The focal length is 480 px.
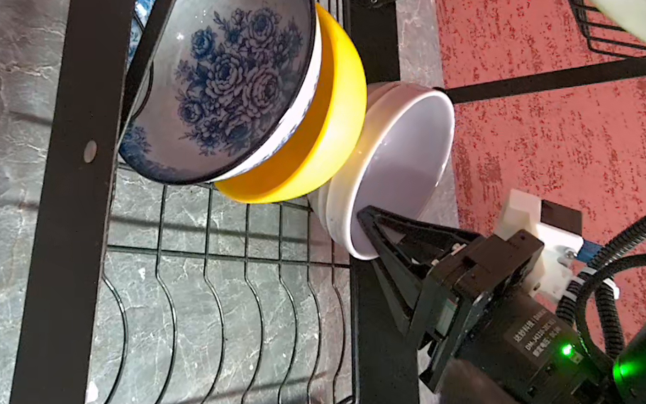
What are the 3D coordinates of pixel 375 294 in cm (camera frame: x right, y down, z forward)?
(3.4, 6.4, 41.1)

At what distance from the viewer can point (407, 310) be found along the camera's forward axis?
1.095 ft

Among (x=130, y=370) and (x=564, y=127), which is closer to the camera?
(x=130, y=370)

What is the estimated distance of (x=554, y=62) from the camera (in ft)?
2.502

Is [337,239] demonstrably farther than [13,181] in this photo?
Yes

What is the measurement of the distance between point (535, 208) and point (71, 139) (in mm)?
321

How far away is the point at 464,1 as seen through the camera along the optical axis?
2.692 feet

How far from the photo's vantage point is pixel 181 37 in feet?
0.817

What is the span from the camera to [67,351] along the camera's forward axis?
154 mm

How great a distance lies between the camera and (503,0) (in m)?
0.794

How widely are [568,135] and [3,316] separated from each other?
74.4 centimetres

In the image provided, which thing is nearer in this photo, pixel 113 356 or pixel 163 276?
pixel 113 356

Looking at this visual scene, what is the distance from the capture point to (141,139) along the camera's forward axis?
227 millimetres

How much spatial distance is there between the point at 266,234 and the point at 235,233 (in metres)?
0.028

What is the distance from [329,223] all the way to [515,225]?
0.135 meters

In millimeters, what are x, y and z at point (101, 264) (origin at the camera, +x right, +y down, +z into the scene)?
(-74, 20, 153)

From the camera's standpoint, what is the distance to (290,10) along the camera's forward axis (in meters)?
0.221

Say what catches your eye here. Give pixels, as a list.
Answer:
- lavender bowl (408,152)
